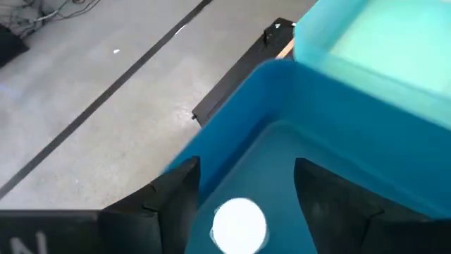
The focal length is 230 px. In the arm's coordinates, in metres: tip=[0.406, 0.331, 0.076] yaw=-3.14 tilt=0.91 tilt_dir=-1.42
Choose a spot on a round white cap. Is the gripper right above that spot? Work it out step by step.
Round white cap: at (239, 225)
Spot straight below the gripper: (260, 204)
Offset right in the picture ≈ -0.007 m
Offset up in the picture ≈ -0.023 m
Picture right, in the arm's axes = (cos(yaw), sin(yaw)) = (cos(-3.14), sin(-3.14)) = (-1.000, -0.002)
Picture up, in the arm's axes = (-sin(yaw), cos(yaw)) = (0.002, -1.000)
Move = offset right × picture right + offset up × picture up = -0.007 × (-1.000, -0.002) + (-0.023) × (0.002, -1.000) = (0.007, 0.023) m
Goal = tip + move = (0.406, 0.331) + (0.007, 0.023) = (0.413, 0.354) m
Distance to move = √(0.007² + 0.023²) = 0.024 m
Lined up (within 0.02 m)? 0.024 ≥ 0.02, so no
